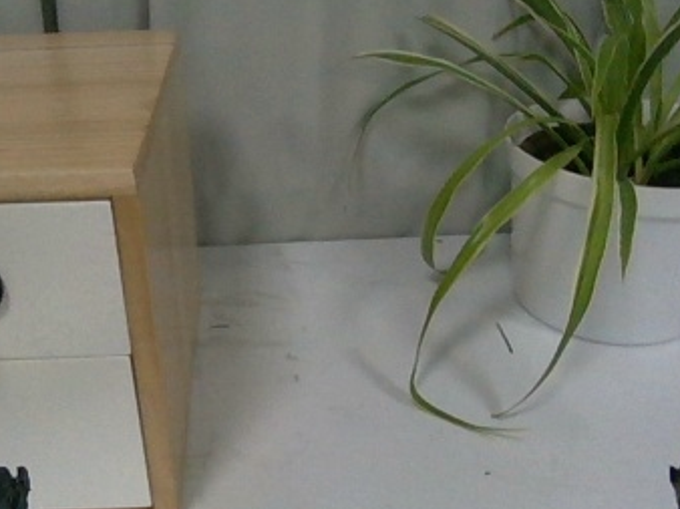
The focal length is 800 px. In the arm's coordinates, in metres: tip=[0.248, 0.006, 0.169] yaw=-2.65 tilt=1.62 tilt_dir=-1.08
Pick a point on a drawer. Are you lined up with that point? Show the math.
Drawer: pixel (61, 248)
Spot straight below the gripper: below the image
Gap right in the image ≈ -0.091 m
Gap up in the image ≈ 0.233 m
Image right, in the arm's axes = (cos(yaw), sin(yaw)) = (cos(-2.65), sin(-2.65)) = (-0.882, -0.472)
Image up, in the arm's axes = (-sin(yaw), cos(yaw)) = (0.472, -0.882)
Move = gap right · image right + gap up · image up = -0.091 · (-0.882, -0.472) + 0.233 · (0.472, -0.882) = (0.190, -0.163) m
New position = tip + move = (0.248, 0.006) + (0.190, -0.163) = (0.438, -0.157) m
Length of the move = √(0.190² + (-0.163)²) = 0.250 m
Lined up (within 0.02 m)? 0.250 ≥ 0.02, so no
